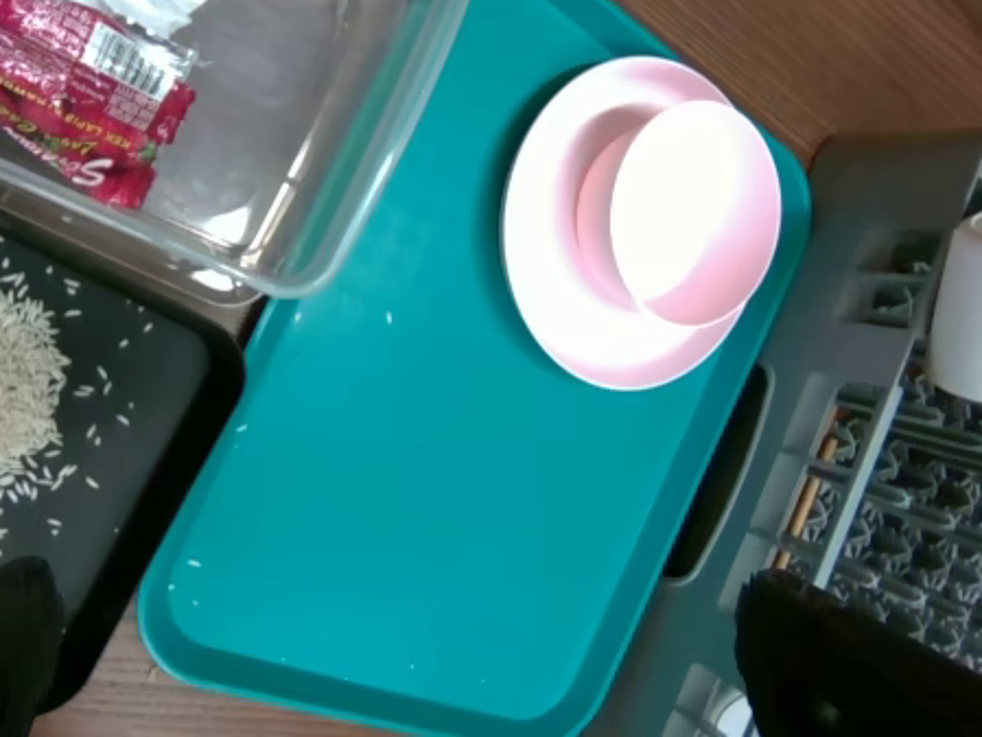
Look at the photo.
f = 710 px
- How far to the left or right of where the gripper is pointing is the teal tray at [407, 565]? Reply in plain English.
- The horizontal offset in the image from the tool tip to the teal tray is 0.2 centimetres right.
- Estimate the vertical offset, in the gripper frame, from the end-effector axis to the glossy printed snack wrapper. Reply in plain English.
- The tool-frame vertical offset from the gripper line to the glossy printed snack wrapper comes out to 4.4 centimetres up.
- Along the gripper's pointing direction, how far is the fingertip plane from the glossy printed snack wrapper? Reply in plain English.
- Moving straight along its axis, the tool tip reaches the level of the glossy printed snack wrapper after 21.6 centimetres.
- How far is the teal tray in front of your fingers, counting only the gripper's forward direction? Reply in plain English.
- Counting only the direction the gripper points, the teal tray is ahead of the jaw tips by 23.4 centimetres.
- Align with the glossy printed snack wrapper: left or right? Reply in plain English.
- From the hand's current position, the glossy printed snack wrapper is to the left.
